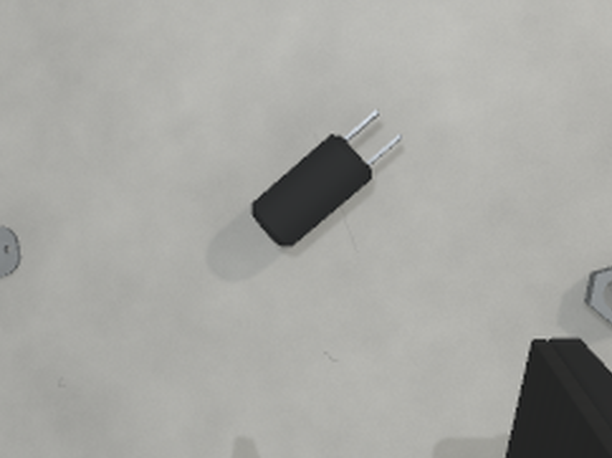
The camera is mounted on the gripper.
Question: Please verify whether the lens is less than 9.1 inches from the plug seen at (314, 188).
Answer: No.

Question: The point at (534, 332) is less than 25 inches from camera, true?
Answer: Yes.

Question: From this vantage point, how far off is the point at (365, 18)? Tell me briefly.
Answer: 12.6 inches or so.

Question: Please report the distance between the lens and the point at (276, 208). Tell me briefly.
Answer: That's 11.8 inches.

